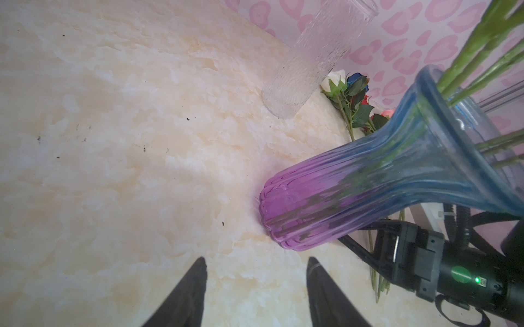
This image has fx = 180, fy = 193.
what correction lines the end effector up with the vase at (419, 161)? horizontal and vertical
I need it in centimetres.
right 10.2 centimeters and up 3.8 centimeters
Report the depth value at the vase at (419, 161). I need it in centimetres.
11.2 centimeters
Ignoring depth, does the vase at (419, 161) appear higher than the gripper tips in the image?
yes
